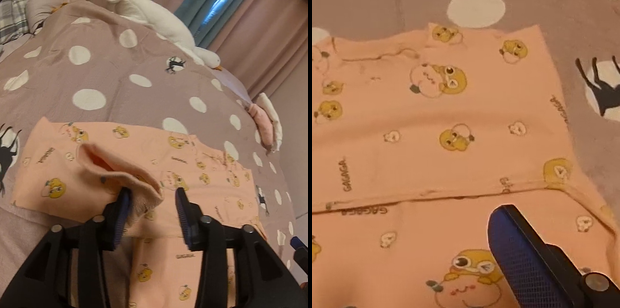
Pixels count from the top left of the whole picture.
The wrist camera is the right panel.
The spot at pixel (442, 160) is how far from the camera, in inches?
10.2
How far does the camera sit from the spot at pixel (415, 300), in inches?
8.0
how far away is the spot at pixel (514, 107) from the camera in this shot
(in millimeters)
287
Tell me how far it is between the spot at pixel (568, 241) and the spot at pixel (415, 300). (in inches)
4.0
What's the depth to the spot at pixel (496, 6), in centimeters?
37.6
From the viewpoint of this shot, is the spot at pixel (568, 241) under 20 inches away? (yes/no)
yes
